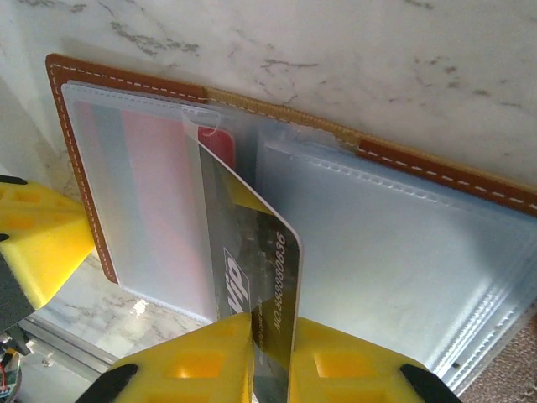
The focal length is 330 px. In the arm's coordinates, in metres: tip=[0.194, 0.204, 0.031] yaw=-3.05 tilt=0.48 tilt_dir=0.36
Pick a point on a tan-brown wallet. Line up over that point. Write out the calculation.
Tan-brown wallet: pixel (419, 164)
Spot straight below the gripper: (270, 331)
Offset right in the image ≈ 0.027 m
Offset up in the image ≈ 0.049 m
Image right, in the arm's axes = (cos(yaw), sin(yaw)) = (cos(-3.05), sin(-3.05)) = (-0.996, -0.091)
Image up, in the arm's axes = (-sin(yaw), cos(yaw)) = (0.091, -0.996)
Move = offset right · image right + offset up · image up = 0.027 · (-0.996, -0.091) + 0.049 · (0.091, -0.996) = (-0.022, -0.051) m
Goal = tip + move = (0.194, 0.204) + (-0.022, -0.051) = (0.172, 0.153) m
Length of the move = √((-0.022)² + (-0.051)²) = 0.056 m
Lined up before the move (within 0.02 m)? 0.056 ≥ 0.02, so no
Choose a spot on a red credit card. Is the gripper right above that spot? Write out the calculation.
Red credit card: pixel (216, 141)
Spot straight below the gripper: (270, 331)
Offset right in the image ≈ -0.022 m
Offset up in the image ≈ 0.048 m
Image right, in the arm's axes = (cos(yaw), sin(yaw)) = (cos(-3.05), sin(-3.05)) = (-0.996, -0.091)
Image up, in the arm's axes = (-sin(yaw), cos(yaw)) = (0.091, -0.996)
Move = offset right · image right + offset up · image up = -0.022 · (-0.996, -0.091) + 0.048 · (0.091, -0.996) = (0.026, -0.046) m
Goal = tip + move = (0.194, 0.204) + (0.026, -0.046) = (0.220, 0.158) m
Length of the move = √(0.026² + (-0.046)²) = 0.053 m
Lined up (within 0.02 m)? 0.053 ≥ 0.02, so no
